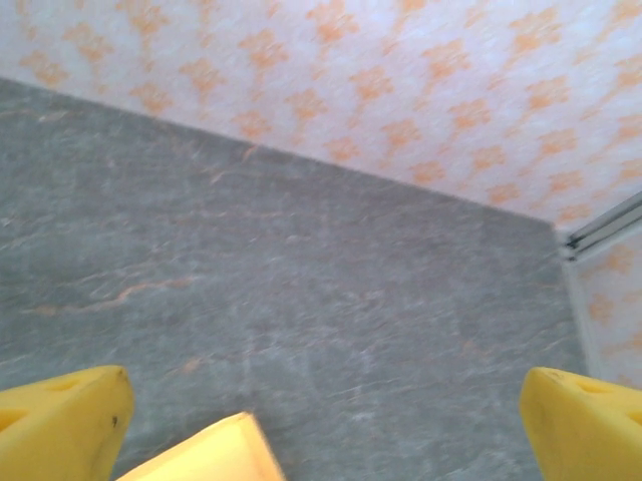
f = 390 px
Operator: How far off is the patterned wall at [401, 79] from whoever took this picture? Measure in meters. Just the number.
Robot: 0.499
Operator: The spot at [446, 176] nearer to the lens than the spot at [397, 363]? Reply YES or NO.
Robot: NO
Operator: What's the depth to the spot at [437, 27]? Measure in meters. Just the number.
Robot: 0.440
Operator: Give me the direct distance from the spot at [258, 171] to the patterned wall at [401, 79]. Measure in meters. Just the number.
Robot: 0.240
